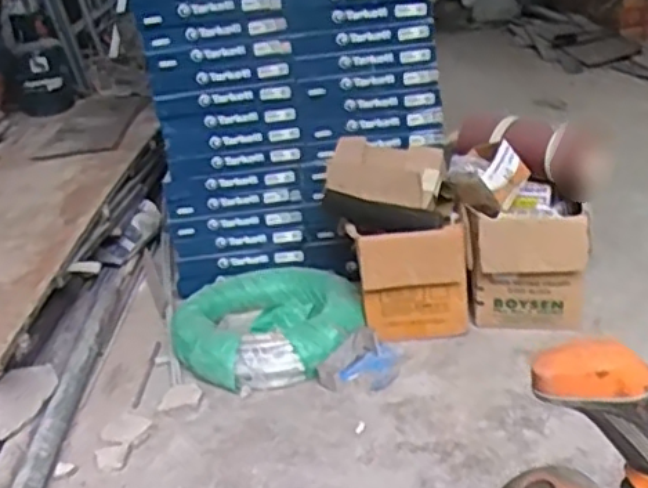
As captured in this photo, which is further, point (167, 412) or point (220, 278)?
point (220, 278)

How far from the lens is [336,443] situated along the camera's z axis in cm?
136.8

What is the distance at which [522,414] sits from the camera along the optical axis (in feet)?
4.54

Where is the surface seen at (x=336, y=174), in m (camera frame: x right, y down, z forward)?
(0.026, -0.146, 1.637)

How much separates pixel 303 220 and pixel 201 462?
0.73 m

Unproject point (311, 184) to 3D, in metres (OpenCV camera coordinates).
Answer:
(-0.030, -0.142, 1.851)

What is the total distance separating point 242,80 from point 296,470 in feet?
2.95

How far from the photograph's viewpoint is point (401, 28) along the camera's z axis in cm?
175.3

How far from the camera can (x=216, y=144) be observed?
1787 millimetres

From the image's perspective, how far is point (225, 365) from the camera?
1548mm

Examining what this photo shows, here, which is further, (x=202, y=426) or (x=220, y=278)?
(x=220, y=278)

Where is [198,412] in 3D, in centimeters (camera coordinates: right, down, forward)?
(-24.5, 32.8, 150.0)

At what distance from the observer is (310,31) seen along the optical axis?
5.793ft

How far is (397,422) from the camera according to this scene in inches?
55.77

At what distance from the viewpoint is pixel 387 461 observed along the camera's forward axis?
1321 mm

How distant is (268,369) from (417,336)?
334 millimetres

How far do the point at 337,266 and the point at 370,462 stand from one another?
2.267 ft

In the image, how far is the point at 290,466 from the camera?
1.32m

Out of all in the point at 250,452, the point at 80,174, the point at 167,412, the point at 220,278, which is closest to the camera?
the point at 250,452

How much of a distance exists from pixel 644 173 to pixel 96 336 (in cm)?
175.9

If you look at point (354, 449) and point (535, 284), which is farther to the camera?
point (535, 284)

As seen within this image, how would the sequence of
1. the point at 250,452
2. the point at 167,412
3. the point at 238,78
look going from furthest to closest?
the point at 238,78
the point at 167,412
the point at 250,452

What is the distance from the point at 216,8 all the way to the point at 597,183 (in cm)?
135.1
